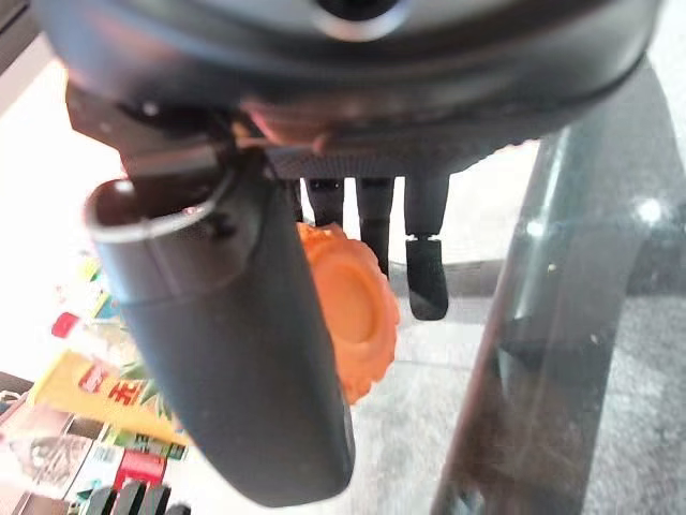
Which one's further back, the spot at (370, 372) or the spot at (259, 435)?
The spot at (370, 372).

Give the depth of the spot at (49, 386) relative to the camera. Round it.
Around 35 centimetres.

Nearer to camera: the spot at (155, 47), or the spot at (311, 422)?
The spot at (155, 47).

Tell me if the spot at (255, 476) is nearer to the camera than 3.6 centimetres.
No.

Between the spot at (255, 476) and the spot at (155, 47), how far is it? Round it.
Around 8 centimetres.

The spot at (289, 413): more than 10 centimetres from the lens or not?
No.

